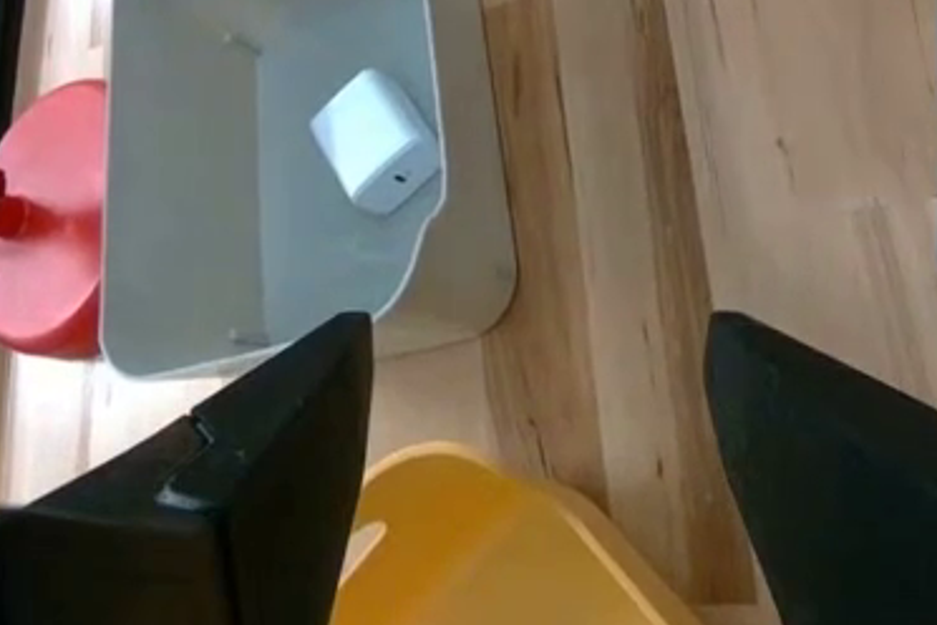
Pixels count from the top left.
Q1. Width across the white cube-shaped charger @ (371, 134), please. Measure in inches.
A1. My estimate is 1.6 inches.

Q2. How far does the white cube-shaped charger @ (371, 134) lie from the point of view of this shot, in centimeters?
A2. Close to 32.7 centimeters.

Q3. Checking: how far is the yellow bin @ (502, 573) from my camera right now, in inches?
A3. Somewhere near 11.1 inches.

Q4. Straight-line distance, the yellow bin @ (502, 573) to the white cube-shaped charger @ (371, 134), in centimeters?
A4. The distance is about 17.0 centimeters.

